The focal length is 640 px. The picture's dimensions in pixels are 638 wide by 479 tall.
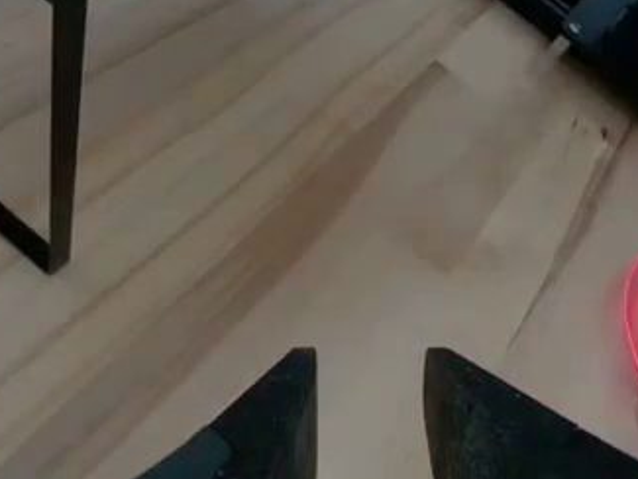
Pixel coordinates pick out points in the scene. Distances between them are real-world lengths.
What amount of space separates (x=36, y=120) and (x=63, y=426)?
152mm

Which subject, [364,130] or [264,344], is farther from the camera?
[364,130]

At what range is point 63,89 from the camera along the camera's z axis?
0.621 ft

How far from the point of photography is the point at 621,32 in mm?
484

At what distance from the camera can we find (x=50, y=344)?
0.255 m

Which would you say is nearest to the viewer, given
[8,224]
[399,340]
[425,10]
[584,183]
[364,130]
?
[8,224]

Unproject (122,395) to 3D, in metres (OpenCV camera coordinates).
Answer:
(-0.079, 0.063, 0.254)

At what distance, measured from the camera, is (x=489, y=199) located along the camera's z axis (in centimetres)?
39.0

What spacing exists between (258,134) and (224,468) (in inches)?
11.92

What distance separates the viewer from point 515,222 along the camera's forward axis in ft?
1.267

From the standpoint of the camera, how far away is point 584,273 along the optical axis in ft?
1.256

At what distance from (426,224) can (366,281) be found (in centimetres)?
5.9

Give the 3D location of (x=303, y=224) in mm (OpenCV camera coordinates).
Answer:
(-8, -7, 331)

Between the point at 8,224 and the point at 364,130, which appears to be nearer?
the point at 8,224

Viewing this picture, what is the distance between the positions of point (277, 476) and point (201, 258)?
24.3 cm

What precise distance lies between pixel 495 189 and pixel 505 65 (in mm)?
126

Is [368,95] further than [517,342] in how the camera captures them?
Yes

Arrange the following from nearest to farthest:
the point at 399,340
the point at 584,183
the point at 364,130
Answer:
the point at 399,340, the point at 364,130, the point at 584,183

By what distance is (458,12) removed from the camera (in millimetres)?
490

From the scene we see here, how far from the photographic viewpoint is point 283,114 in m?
0.369

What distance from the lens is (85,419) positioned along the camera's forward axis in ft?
0.801

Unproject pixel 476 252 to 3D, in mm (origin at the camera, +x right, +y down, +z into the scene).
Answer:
(89, 8, 362)

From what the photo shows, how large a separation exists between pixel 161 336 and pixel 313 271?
0.271 feet
